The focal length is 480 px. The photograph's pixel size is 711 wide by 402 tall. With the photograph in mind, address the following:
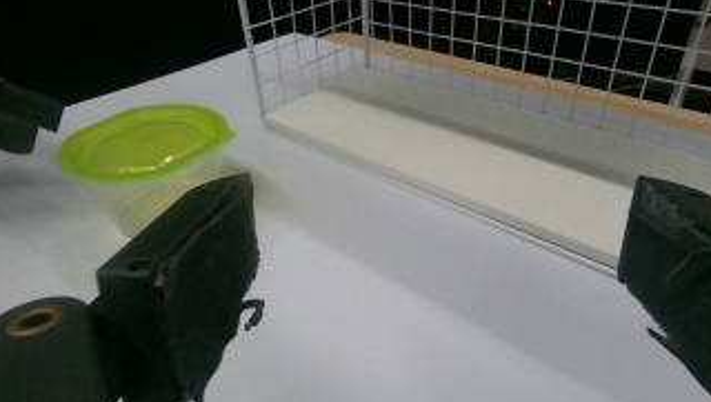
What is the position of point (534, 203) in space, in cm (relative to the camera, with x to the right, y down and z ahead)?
(12.4, 0.1, 32.6)

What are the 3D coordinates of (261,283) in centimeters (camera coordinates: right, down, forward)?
(-5.8, 5.0, 30.5)

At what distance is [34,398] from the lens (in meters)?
0.05

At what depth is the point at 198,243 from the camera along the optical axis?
0.249 ft

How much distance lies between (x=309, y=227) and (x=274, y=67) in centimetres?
32.8

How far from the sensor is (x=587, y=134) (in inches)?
15.49

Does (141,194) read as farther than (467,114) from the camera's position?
No

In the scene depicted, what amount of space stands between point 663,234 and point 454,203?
0.881 ft

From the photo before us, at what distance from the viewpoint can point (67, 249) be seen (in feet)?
1.12

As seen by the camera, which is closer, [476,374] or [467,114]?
[476,374]

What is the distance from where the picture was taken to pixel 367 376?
245 mm

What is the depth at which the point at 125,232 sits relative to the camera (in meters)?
0.34

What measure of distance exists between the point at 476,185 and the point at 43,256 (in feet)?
0.99

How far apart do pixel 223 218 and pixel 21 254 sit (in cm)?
32.8

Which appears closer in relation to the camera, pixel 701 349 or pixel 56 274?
pixel 701 349

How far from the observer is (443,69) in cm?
56.5

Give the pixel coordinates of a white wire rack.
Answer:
[587,58]

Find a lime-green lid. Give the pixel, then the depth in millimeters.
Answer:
(147, 152), 326 millimeters

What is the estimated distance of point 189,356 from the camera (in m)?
0.07
